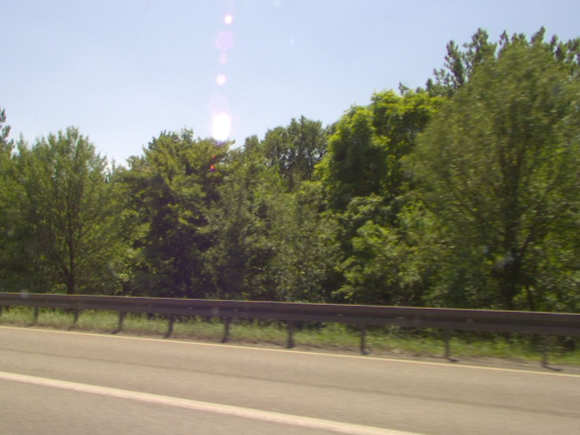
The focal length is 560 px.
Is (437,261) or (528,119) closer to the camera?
(528,119)

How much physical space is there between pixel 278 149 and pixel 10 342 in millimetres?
35748

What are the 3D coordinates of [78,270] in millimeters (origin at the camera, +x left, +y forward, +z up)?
(8329, 21099, -1985)

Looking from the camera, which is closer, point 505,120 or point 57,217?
point 505,120

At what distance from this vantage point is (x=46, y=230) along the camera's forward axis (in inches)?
893

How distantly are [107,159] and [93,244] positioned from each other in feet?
15.2

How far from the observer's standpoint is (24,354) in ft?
27.3

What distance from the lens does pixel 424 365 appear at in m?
8.30

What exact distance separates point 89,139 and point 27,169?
3.14 meters

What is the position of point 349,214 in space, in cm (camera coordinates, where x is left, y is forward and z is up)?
(-198, 2016, 9)

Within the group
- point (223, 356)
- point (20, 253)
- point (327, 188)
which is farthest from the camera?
point (327, 188)

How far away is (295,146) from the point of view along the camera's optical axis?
152 ft

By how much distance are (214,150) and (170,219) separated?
3.49 metres

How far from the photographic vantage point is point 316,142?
1828 inches

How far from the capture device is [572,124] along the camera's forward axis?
47.4 feet

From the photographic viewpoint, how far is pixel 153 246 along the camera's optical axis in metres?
26.3

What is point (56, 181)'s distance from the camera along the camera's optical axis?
20346mm

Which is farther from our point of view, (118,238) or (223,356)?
(118,238)

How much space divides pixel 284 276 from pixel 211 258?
2.66 meters

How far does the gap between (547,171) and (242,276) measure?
973 centimetres

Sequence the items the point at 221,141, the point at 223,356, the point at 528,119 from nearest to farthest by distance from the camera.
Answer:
1. the point at 223,356
2. the point at 528,119
3. the point at 221,141

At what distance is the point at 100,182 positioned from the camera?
20.0 m

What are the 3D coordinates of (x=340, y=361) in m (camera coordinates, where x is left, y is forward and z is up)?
(-0.73, 8.46, -2.06)
